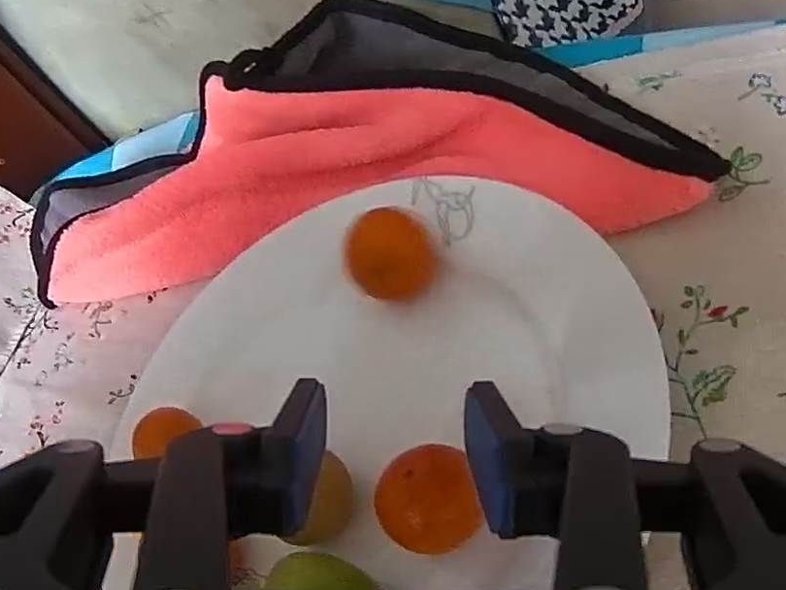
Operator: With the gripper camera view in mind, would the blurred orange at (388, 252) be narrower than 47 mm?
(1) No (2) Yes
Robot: 2
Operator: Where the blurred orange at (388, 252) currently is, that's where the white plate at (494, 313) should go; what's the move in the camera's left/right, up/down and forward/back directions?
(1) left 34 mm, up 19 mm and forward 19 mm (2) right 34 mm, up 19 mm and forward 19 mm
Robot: 1
